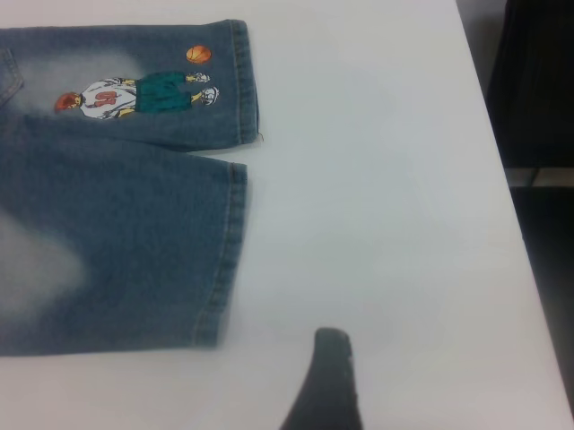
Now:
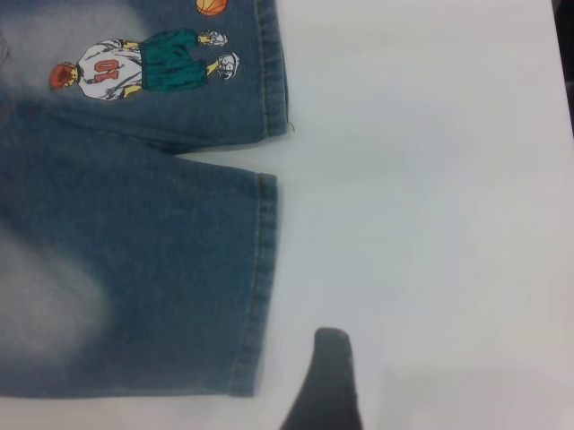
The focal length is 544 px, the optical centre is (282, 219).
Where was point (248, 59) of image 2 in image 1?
[227, 91]
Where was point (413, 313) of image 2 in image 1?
[366, 275]
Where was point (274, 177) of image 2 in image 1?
[245, 165]
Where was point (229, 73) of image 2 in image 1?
[210, 100]
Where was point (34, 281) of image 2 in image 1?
[18, 255]
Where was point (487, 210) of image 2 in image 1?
[427, 196]
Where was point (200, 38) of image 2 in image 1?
[187, 77]
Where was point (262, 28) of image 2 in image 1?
[239, 70]
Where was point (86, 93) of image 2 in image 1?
[86, 114]
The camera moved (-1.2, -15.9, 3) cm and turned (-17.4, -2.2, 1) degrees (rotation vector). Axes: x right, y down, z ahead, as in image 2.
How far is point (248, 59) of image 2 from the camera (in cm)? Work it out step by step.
Same point in image 1: (227, 91)
Lens distortion: small
Corrected for the turn = (227, 91) rotated by (17.4, 2.2, -1) degrees = (238, -101)
Shift in y = -101 - 59 = -160 px
Pixels from centre = -101 - 219 = -320 px
Depth = (focal length * move down - pixels from centre * move ahead) / shift = (544 * (-15.9) - (-320) * 3) / (-160) = (-8649.6 - (-960)) / (-160) = -7689.6 / (-160) = 48.1 cm
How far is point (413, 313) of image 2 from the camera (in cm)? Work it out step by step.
Same point in image 1: (366, 275)
Lens distortion: small
Corrected for the turn = (366, 275) rotated by (17.4, 2.2, -1) degrees = (389, 106)
Shift in y = 106 - 313 = -207 px
Pixels from centre = 106 - 219 = -113 px
Depth = (focal length * move down - pixels from centre * move ahead) / shift = (544 * (-15.9) - (-113) * 3) / (-207) = (-8649.6 - (-339)) / (-207) = -8310.6 / (-207) = 40.1 cm
